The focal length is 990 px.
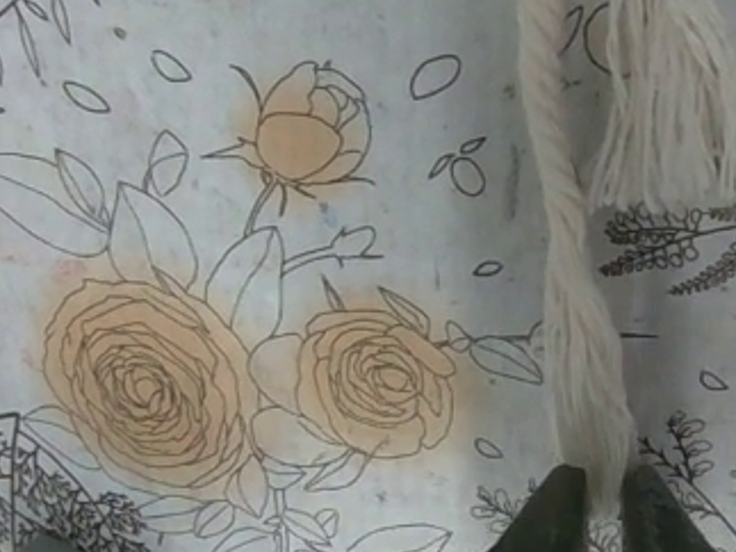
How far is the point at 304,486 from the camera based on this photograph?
17.1 centimetres

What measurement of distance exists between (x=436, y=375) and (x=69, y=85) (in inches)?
2.68

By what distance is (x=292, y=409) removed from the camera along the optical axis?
0.166 m

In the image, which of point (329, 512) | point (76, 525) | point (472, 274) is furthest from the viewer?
point (76, 525)

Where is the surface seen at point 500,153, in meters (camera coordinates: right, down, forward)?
(0.018, -0.017, 0.136)

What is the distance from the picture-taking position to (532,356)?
14.4 cm

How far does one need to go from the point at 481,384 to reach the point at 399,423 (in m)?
0.016

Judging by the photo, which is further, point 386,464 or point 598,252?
point 386,464

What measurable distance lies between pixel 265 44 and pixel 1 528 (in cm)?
11.3

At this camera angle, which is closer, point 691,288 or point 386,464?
point 691,288

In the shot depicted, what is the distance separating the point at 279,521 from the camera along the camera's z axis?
175 mm

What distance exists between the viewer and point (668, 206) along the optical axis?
0.128 m

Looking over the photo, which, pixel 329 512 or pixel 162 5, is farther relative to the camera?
pixel 329 512

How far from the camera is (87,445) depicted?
187 mm

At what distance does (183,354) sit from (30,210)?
0.105ft

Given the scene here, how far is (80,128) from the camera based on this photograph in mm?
163

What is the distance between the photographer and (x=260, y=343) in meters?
0.164

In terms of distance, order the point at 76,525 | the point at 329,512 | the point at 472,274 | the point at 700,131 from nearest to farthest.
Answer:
the point at 700,131, the point at 472,274, the point at 329,512, the point at 76,525

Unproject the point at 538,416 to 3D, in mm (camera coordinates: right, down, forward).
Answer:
(26, 21, 147)

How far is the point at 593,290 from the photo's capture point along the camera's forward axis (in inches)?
5.34

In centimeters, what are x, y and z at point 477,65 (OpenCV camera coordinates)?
(1.5, -2.8, 13.3)

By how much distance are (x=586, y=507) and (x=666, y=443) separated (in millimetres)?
15

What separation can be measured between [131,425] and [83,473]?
0.017m
